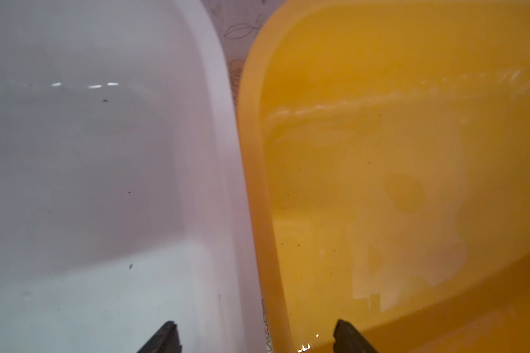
Question: Where is the yellow bin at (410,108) left-right relative to the gripper fingers, and how far? (in m)
Answer: 0.116 right

Question: What is the forward (approach-axis) distance from the jaw tips to the yellow bin? (in m) Digits only.
Answer: 0.120

